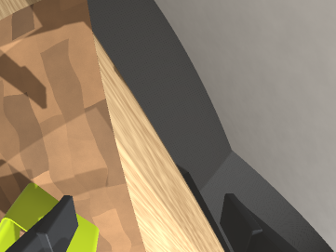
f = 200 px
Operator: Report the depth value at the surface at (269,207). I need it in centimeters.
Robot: About 141.8cm
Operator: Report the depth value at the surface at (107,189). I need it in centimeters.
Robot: About 22.1cm
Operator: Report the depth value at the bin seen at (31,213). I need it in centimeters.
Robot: About 16.2cm
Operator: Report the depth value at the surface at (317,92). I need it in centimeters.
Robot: About 32.0cm
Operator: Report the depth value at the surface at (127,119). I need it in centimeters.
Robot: About 20.6cm
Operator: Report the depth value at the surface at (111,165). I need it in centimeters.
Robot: About 21.5cm
